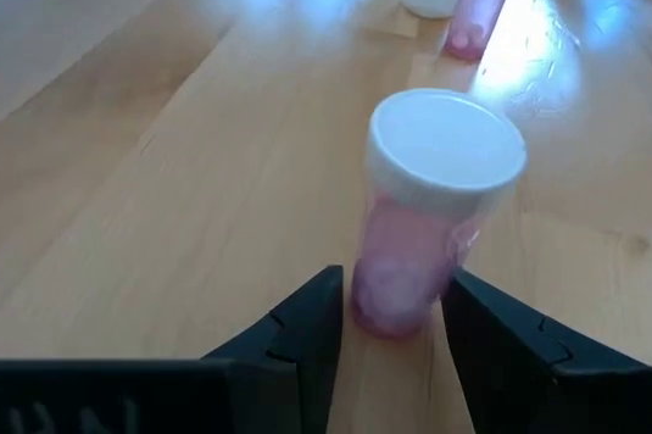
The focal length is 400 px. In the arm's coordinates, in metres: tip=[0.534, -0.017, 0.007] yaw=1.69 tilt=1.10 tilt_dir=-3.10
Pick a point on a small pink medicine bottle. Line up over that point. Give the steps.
Small pink medicine bottle: at (434, 215)
Going straight down, the gripper lands at: (394, 286)
Offset right in the image: about -0.003 m
Offset up in the image: about -0.013 m (measured parallel to the ground, though from here the point appears above the landing spot)
Image right, in the arm's axes = (cos(yaw), sin(yaw)) = (cos(1.69), sin(1.69)) = (-0.119, 0.993)
Image up, in the arm's axes = (-sin(yaw), cos(yaw)) = (-0.993, -0.119)
Move = offset right * image right + offset up * image up = -0.003 * (-0.119, 0.993) + (-0.013) * (-0.993, -0.119) = (0.013, -0.001) m
Target = tip + move = (0.534, -0.017) + (0.013, -0.001) = (0.547, -0.018) m
Distance to move = sqrt(0.013^2 + (-0.001)^2) = 0.013 m
Already lined up (within 0.02 m)? 0.013 < 0.02, so yes
